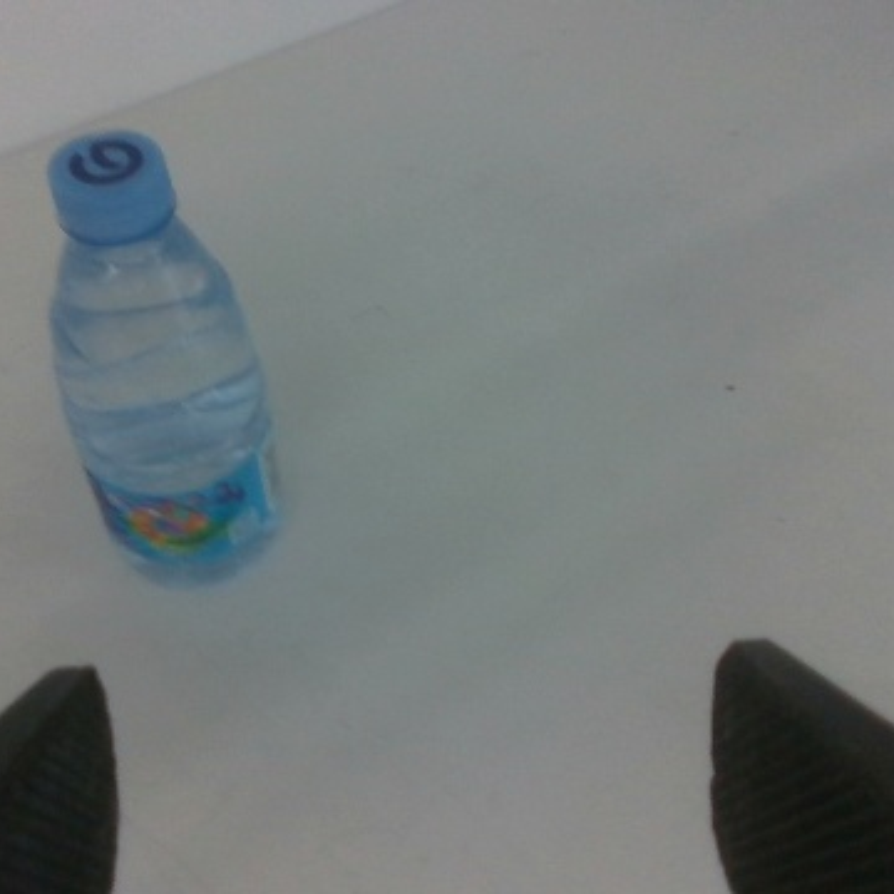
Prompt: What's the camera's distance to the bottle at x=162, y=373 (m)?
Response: The bottle at x=162, y=373 lies at roughly 0.34 metres from the camera.

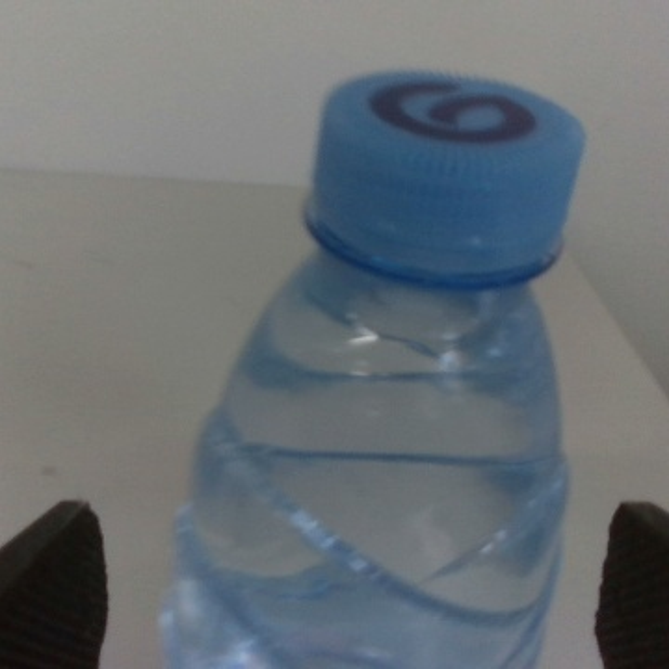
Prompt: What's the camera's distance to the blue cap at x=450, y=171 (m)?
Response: The blue cap at x=450, y=171 lies at roughly 0.45 metres from the camera.

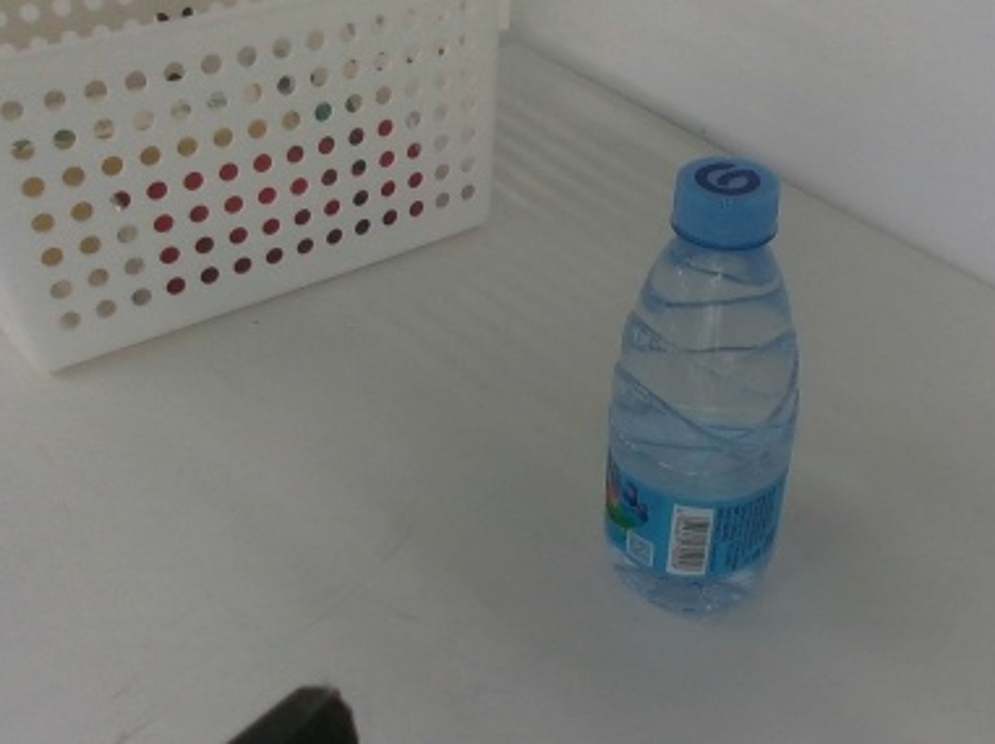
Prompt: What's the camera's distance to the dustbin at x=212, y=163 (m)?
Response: The dustbin at x=212, y=163 lies at roughly 0.50 metres from the camera.

